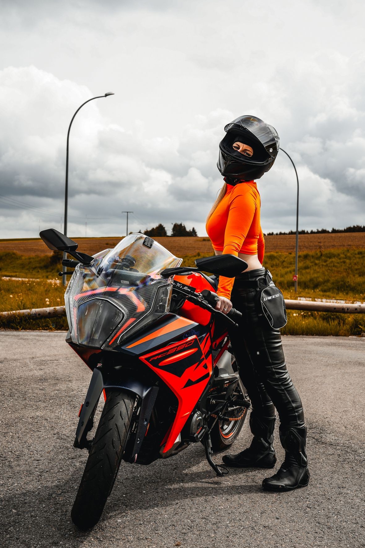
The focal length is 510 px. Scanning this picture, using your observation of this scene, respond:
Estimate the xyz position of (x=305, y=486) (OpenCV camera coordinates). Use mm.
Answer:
(712, 1231, 2945)

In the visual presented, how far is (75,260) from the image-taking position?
2685 mm

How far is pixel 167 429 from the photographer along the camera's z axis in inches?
97.7

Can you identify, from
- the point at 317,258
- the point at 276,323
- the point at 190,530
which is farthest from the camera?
the point at 317,258

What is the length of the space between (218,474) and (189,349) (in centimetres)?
89

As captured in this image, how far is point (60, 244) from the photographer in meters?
2.66

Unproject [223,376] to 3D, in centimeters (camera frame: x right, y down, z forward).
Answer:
(24, 61, 303)

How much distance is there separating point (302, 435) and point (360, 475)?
49cm

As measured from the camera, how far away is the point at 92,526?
2.26m

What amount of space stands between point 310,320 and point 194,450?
22.3 feet

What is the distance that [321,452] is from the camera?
11.5ft

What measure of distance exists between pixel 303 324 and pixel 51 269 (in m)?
38.1

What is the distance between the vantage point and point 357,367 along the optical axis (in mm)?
6452

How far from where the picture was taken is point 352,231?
69.2 meters

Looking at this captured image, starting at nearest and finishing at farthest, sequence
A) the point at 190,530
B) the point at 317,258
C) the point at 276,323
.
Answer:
the point at 190,530
the point at 276,323
the point at 317,258

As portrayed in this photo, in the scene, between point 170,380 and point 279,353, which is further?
point 279,353

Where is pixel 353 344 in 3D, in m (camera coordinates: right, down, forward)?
(2.83, 1.17, 8.40)

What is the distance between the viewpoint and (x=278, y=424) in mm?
4068

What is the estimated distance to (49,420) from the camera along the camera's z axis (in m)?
3.95

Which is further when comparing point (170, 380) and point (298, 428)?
point (298, 428)

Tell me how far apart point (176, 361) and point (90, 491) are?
2.23ft

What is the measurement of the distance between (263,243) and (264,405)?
1.03m
